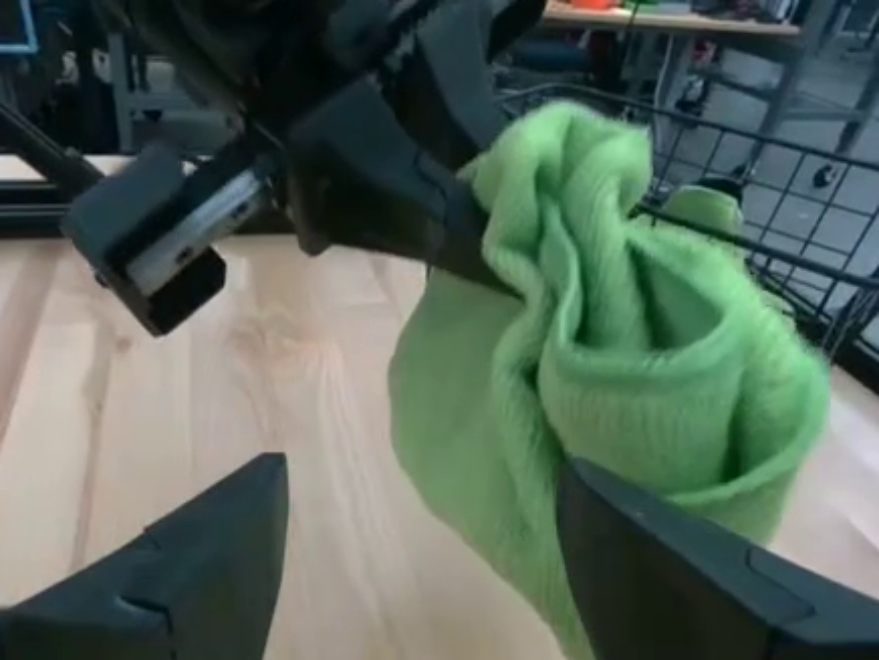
> Please say if the green towel @ column 642, row 372 is on the left or right of the tool.
Pretty sure it's right.
> Is the green towel @ column 642, row 372 still farther away than 0.7 inches along the line the tool tip is pointing?
Yes
